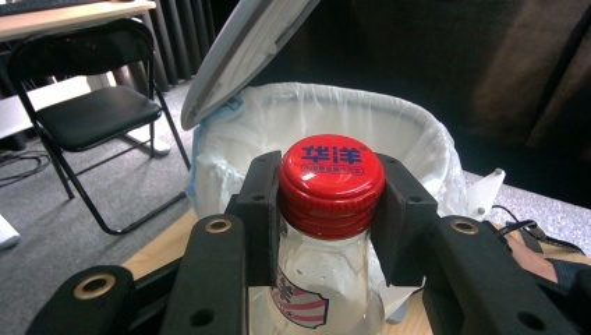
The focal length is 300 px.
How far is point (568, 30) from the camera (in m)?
0.893
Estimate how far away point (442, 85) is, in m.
1.156
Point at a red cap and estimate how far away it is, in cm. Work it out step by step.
Position in the image: (331, 170)
Endpoints: (279, 169), (375, 202)
Span in the image = √((375 - 279)² + (202 - 169)²) = 102 px
Actual span ≈ 2.9 cm
Depth = focal length × actual span / span in the image = 300 × 2.9 / 102 = 8.5 cm
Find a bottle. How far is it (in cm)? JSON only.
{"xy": [322, 300], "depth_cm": 9.3}
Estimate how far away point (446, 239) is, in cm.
6.7
